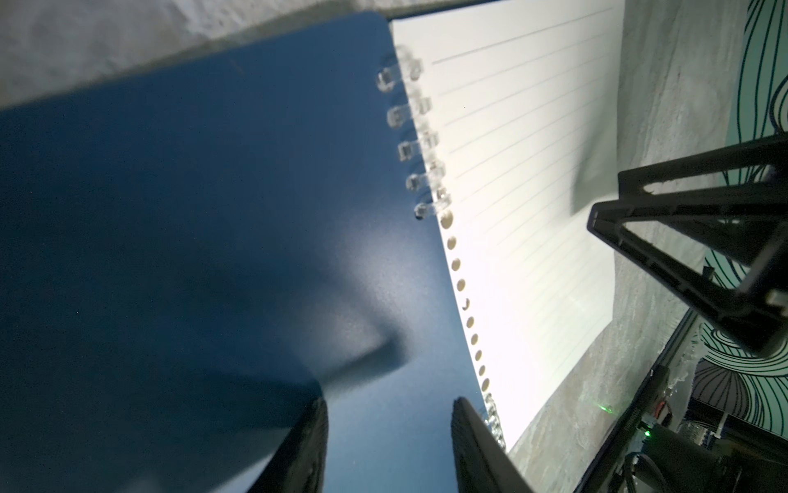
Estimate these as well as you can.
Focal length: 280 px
Reading the objects left to right like words in a sentence, does the notebook at (228, 274) come after or before the matt lined paper page at (518, 81)?
Answer: before
Between the matt lined paper page at (518, 81) and the image centre, which has the larger pixel x-coordinate, the centre or the object?
Answer: the object
Suppose someone stood far beyond both objects, looking straight back toward the camera. Which would be nearer to them, the matt lined paper page at (518, 81) or the notebook at (228, 274)?
Answer: the matt lined paper page
Suppose a robot must pull the notebook at (228, 274), not push it, so it lines up with the image centre. Which side of the notebook at (228, 274) should the gripper hold, right or left?
Answer: right
